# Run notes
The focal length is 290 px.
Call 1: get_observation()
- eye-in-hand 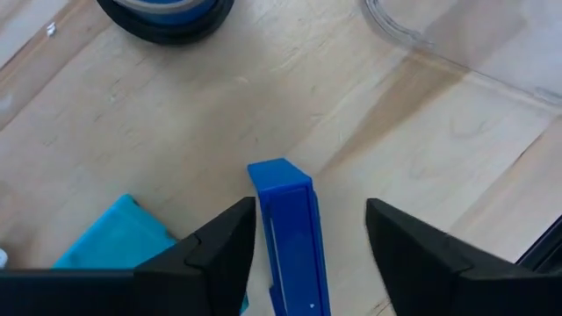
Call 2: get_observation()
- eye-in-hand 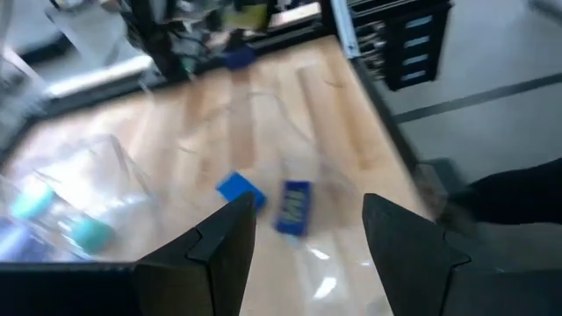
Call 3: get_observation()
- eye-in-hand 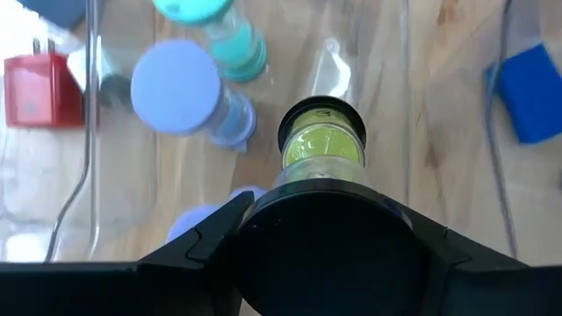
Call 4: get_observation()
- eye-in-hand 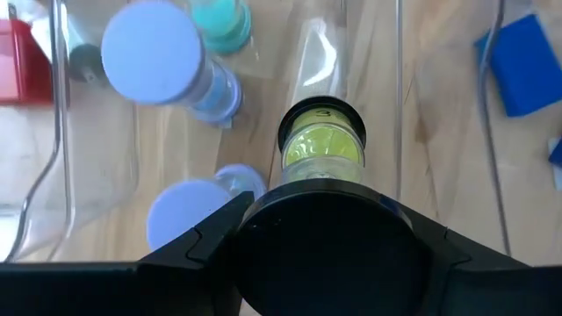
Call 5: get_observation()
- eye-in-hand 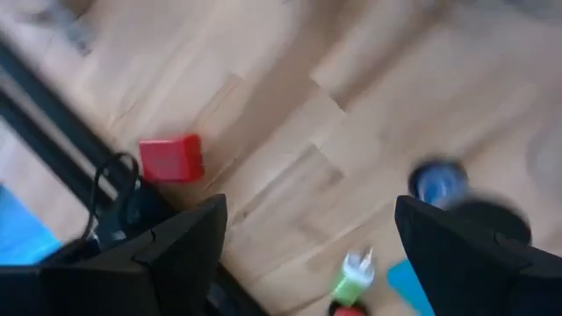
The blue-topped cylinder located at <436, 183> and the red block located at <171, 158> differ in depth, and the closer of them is the blue-topped cylinder.
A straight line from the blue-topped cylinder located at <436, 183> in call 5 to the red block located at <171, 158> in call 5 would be 238 millimeters long.
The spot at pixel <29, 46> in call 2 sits 3301 millimeters from the camera.
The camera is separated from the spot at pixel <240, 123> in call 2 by 481 millimeters.
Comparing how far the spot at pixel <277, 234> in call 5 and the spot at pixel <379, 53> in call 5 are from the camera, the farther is the spot at pixel <277, 234> in call 5.
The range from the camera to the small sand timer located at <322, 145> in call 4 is 119 millimeters.
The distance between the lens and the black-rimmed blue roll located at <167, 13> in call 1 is 83 millimeters.
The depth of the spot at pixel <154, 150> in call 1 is 93 millimeters.
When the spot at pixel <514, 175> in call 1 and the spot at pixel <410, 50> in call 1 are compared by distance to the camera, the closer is the spot at pixel <410, 50> in call 1.
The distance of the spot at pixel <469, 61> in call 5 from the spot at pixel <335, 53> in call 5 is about 101 millimeters.
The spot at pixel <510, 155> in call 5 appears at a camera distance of 222 millimeters.
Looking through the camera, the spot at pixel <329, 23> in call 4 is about 217 millimeters away.
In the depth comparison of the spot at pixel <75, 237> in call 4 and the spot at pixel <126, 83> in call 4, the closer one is the spot at pixel <126, 83> in call 4.
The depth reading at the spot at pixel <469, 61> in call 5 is 213 millimeters.
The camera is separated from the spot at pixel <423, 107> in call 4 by 216 millimeters.
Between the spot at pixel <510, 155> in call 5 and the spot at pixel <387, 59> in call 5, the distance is 123 millimeters.
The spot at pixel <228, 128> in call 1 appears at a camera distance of 96 millimeters.
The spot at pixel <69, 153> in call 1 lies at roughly 88 millimeters from the camera.
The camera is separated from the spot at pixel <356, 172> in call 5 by 259 millimeters.
